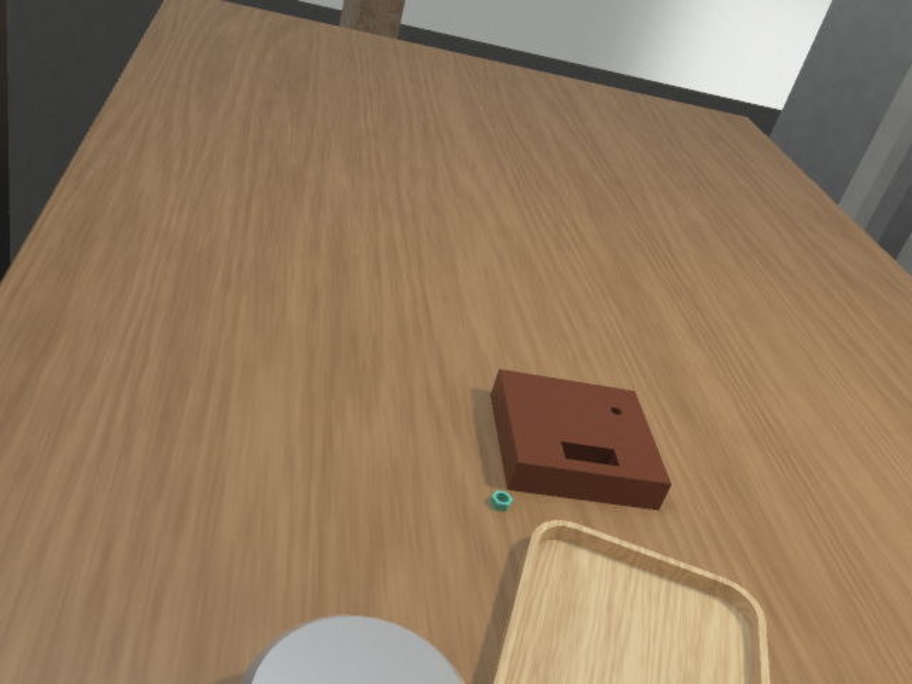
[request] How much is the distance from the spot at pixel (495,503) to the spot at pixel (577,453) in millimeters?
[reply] 62
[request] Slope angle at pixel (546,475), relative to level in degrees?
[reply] 90
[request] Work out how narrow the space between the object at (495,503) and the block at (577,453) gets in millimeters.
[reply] 8
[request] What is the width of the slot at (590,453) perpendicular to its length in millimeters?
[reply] 14
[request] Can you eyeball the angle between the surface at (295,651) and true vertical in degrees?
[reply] 90
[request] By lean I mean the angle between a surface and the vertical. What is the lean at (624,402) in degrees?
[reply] 89
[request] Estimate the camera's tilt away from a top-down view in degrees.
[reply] 58
